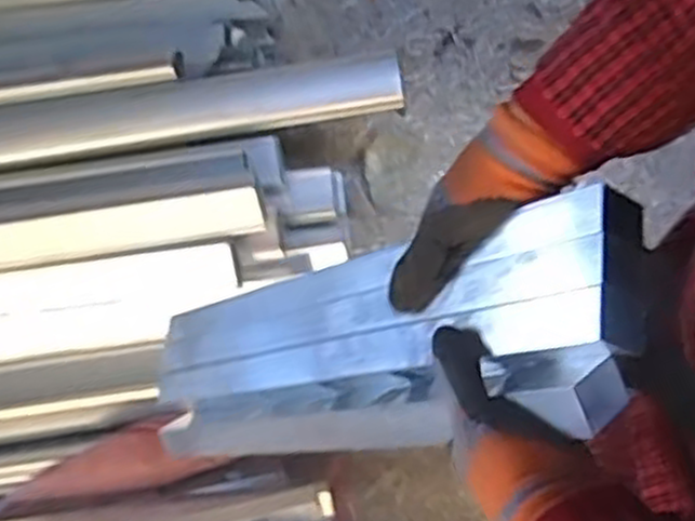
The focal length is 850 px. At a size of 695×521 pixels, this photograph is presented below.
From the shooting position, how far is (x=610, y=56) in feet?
1.499

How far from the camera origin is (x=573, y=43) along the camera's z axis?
0.470m

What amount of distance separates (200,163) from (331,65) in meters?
0.243

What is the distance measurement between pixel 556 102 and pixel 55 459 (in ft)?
3.442

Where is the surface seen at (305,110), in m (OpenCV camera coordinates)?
(-0.062, -0.221, 1.260)

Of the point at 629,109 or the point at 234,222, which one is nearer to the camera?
the point at 629,109

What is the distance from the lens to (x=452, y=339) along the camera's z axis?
0.516m

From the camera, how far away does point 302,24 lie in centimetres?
149.9

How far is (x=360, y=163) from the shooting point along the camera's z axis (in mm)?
1444

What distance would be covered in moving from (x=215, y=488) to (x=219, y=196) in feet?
1.389

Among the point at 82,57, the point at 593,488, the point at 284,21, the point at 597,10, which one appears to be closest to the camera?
the point at 593,488

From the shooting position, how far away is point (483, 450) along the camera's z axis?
1.494ft

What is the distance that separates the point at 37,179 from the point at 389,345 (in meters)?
0.861

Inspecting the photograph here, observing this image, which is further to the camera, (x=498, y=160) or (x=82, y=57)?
(x=82, y=57)

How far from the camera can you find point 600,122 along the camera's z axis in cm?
47.1

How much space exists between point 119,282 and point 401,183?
48.3 centimetres

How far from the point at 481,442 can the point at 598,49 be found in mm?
224

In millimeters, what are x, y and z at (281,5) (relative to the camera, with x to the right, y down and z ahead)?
(-115, -445, 1494)

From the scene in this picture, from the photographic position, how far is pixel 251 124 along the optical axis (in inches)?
49.42

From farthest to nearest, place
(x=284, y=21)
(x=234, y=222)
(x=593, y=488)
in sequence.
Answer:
1. (x=284, y=21)
2. (x=234, y=222)
3. (x=593, y=488)

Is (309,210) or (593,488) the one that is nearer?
(593,488)

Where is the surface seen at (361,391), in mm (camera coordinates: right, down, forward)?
(11, 99, 641)

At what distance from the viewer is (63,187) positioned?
124.9 cm
